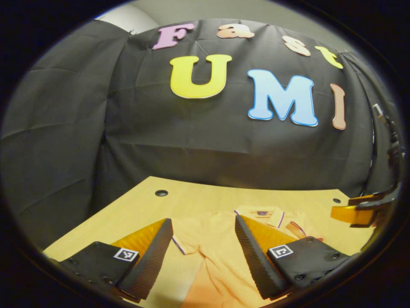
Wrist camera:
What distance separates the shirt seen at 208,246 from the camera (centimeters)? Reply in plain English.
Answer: Measured from the camera, the shirt seen at 208,246 is 27.7 cm away.
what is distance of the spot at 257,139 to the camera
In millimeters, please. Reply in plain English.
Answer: The depth of the spot at 257,139 is 632 mm.
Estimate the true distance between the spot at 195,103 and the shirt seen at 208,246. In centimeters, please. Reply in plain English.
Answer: The actual distance between the spot at 195,103 and the shirt seen at 208,246 is close to 70.2 cm.
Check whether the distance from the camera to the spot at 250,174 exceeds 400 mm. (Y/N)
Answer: Y
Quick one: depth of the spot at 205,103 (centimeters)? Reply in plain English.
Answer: The estimated depth of the spot at 205,103 from the camera is 66.5 cm.
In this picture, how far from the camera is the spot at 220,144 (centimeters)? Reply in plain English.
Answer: The spot at 220,144 lies at roughly 67.6 cm from the camera.
